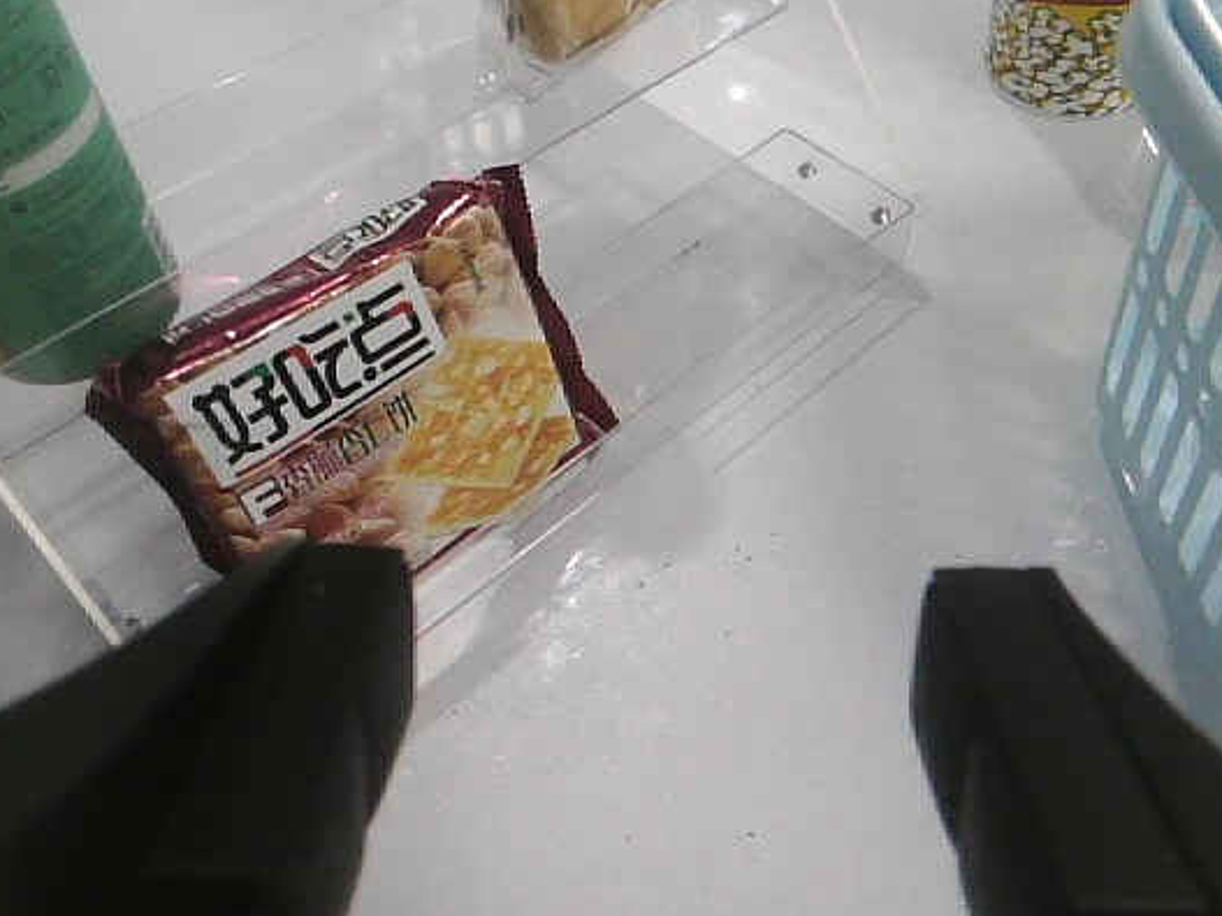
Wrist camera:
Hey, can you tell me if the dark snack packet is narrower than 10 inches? yes
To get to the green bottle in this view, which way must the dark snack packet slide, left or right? left
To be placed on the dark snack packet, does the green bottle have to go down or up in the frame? down
